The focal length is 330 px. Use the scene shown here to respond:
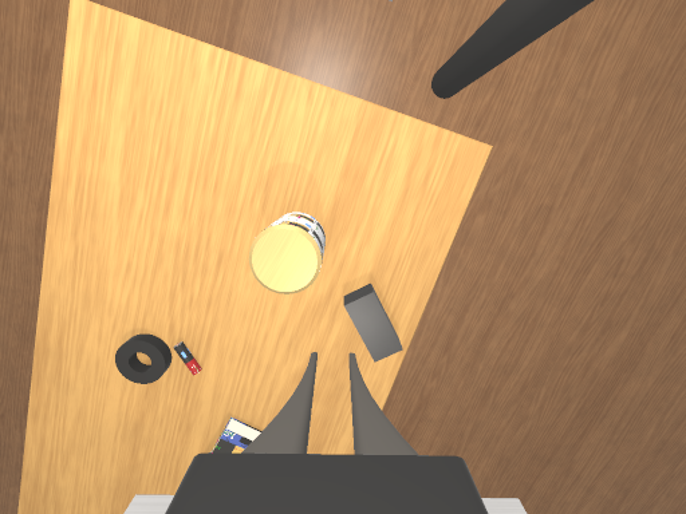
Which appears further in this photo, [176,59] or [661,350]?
[661,350]

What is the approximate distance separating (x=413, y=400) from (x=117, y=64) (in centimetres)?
136.5

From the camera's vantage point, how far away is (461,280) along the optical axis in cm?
120.0

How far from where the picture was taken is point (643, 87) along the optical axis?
1042 mm

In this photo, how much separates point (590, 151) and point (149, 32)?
1.27 metres

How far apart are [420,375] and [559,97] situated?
109.1cm

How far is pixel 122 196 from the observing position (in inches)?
16.43

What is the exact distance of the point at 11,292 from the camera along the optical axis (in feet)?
3.92

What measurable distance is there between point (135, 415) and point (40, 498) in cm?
24.4

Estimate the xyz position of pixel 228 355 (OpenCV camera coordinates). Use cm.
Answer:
(-16.8, 14.4, 47.7)

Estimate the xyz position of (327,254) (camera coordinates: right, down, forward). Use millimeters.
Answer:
(-21, -3, 440)

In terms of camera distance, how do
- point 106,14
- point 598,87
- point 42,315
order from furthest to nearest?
point 598,87
point 42,315
point 106,14

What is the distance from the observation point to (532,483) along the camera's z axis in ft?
4.74

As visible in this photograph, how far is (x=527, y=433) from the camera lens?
4.511 feet

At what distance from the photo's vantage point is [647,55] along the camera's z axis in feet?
3.34

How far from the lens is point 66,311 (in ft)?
1.50
